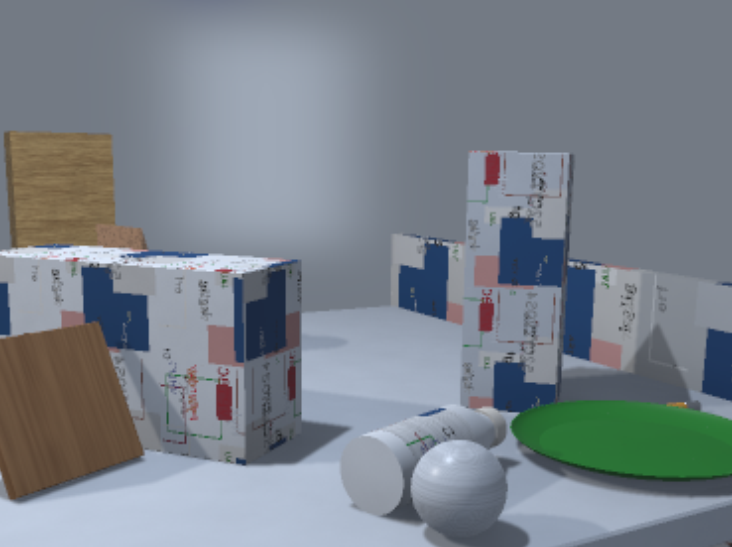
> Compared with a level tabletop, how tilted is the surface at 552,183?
90°.
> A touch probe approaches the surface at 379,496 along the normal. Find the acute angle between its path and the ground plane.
0°.
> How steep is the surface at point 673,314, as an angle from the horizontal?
90°.
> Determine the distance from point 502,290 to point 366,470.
11 inches.
